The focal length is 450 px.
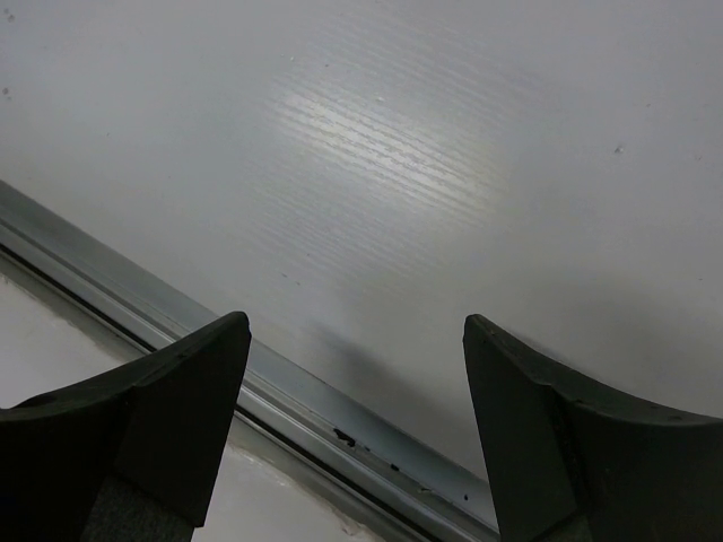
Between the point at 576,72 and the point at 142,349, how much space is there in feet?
0.756

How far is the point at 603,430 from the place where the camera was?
0.061 metres

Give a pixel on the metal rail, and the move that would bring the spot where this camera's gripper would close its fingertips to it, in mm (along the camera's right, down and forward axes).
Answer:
[281,390], offset (-35, 37, 52)

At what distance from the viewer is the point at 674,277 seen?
0.509 ft

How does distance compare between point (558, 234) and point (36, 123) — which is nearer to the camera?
point (558, 234)

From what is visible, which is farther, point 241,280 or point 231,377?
point 241,280

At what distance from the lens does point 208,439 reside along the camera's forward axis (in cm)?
11.4

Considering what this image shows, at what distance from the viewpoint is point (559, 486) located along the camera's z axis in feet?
0.245

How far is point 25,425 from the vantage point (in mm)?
55

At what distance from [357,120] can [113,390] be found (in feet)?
0.461

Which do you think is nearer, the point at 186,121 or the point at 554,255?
the point at 554,255

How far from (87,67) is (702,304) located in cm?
29.5

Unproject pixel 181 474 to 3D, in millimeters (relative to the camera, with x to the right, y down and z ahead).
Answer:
(-43, 46, 99)

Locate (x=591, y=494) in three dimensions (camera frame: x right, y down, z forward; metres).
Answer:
(0.032, 0.033, 0.064)

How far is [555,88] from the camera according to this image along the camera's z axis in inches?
6.45

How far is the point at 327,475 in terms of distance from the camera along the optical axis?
197mm

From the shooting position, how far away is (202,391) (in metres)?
0.110

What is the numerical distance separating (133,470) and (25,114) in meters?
0.246
